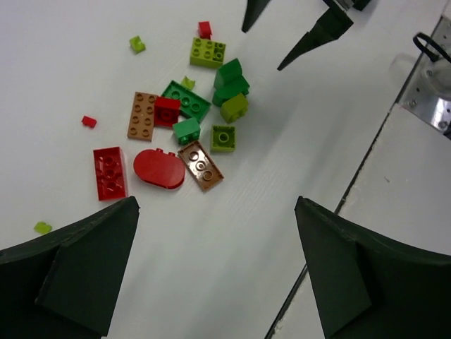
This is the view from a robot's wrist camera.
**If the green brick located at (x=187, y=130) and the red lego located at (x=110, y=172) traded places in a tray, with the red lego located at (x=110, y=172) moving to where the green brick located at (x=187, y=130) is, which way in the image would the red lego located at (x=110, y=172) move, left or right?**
right

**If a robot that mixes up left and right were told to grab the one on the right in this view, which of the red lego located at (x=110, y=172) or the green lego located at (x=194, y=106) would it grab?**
the red lego

